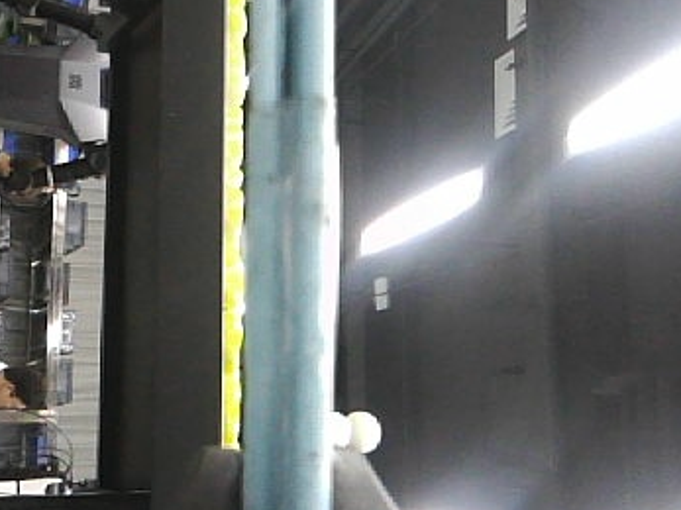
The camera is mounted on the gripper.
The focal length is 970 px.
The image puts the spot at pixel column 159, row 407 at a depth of 1.42 metres.
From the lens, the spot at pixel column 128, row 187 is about 2.11 metres away.
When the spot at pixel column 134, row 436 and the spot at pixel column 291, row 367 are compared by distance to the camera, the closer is the spot at pixel column 291, row 367.
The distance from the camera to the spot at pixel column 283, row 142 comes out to 0.10 metres.
